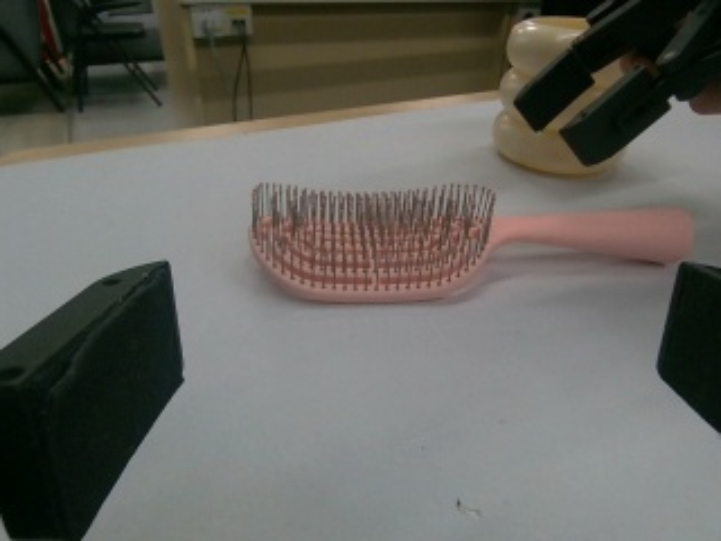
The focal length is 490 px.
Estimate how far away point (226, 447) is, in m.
0.161
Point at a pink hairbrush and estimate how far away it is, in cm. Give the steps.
Position in the image: (393, 246)
Opposite edges: (251, 243), (690, 243)
Size in pixels = 690 - 251 = 439 px
Physical size ~ 22.4 cm
Depth = focal length * physical size / size in pixels = 490 * 22.4 / 439 = 25.0 cm
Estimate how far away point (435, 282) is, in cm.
23.1
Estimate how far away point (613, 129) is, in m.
0.212
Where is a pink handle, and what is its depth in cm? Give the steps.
Position in the image: (643, 233)
Opposite edges: (490, 235), (692, 235)
Size in pixels = 692 - 490 = 202 px
Physical size ~ 10.5 cm
Depth = focal length * physical size / size in pixels = 490 * 10.5 / 202 = 25.5 cm
